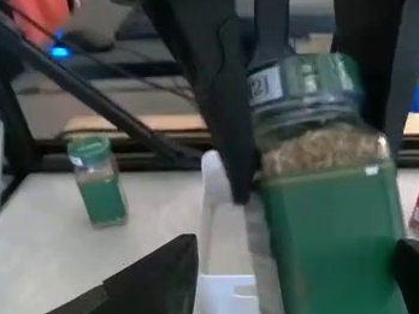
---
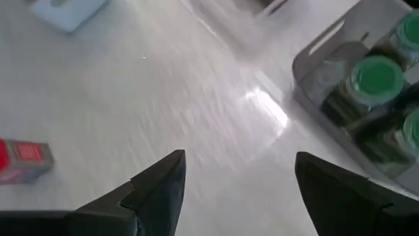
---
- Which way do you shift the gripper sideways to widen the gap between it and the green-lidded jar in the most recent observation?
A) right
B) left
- B) left
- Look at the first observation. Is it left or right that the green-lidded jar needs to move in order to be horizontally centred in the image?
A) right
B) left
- A) right
